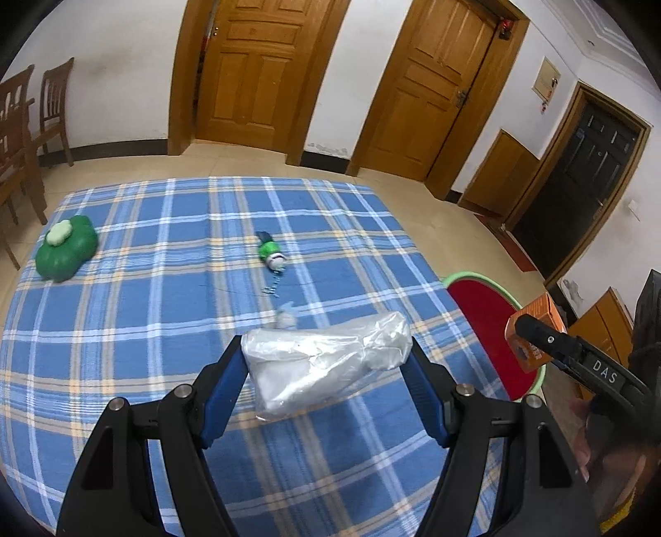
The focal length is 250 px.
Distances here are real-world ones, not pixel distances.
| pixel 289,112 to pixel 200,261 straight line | 177.0cm |
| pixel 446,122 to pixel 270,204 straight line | 220.9cm |
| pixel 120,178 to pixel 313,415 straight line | 177.6cm |
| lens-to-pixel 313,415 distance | 17.2cm |
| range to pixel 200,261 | 24.0cm |
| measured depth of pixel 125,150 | 127.1cm |
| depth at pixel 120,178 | 113.6cm |
